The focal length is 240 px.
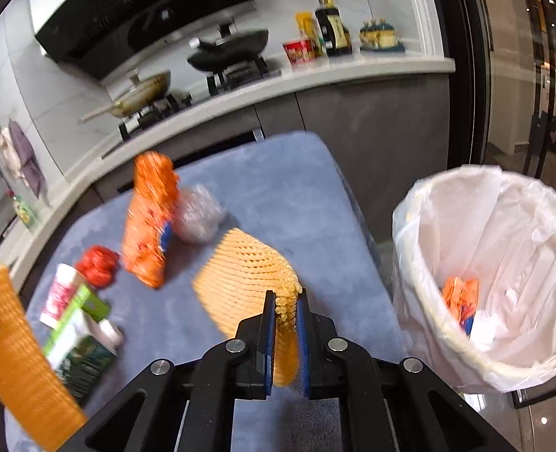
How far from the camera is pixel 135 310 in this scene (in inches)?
8.63

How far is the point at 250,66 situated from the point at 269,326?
0.97m

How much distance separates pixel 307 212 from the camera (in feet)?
0.83

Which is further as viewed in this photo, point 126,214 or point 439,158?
point 439,158

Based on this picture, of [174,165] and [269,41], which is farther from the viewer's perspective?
[269,41]

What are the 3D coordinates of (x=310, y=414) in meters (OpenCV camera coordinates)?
(0.019, 0.116, 0.117)

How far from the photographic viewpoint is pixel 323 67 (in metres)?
0.59

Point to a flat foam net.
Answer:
(245, 273)

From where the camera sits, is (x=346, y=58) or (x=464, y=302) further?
(x=346, y=58)

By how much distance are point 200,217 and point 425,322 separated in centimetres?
22.0

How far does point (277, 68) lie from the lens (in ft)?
2.65

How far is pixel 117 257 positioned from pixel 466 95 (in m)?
0.96

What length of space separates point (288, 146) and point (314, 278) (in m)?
0.26

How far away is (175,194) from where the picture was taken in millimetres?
228

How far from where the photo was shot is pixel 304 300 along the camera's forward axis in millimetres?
112

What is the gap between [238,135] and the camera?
0.69 m

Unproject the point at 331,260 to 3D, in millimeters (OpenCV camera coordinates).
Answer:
(45, 28, 200)

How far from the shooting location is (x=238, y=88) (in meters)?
0.66

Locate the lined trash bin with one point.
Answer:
(497, 273)
